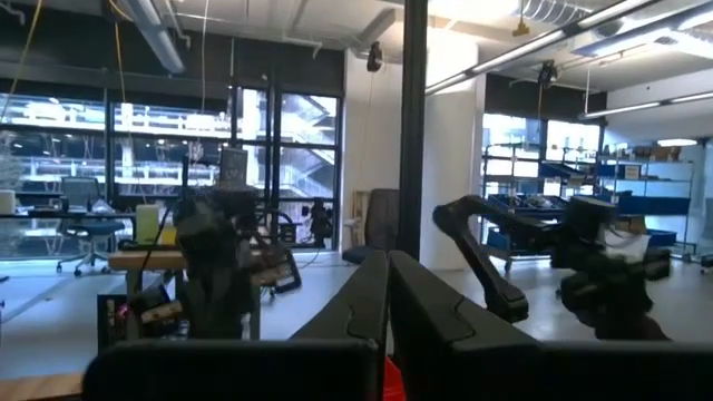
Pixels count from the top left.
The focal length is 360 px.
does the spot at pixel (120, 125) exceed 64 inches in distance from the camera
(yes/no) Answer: Yes.
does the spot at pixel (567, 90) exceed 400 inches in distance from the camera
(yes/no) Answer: No.
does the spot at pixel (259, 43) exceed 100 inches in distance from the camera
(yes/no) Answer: Yes.
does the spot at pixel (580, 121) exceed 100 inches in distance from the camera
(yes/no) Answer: Yes.
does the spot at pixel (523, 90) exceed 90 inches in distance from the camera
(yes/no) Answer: Yes.
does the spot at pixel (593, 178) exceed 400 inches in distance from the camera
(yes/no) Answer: No.
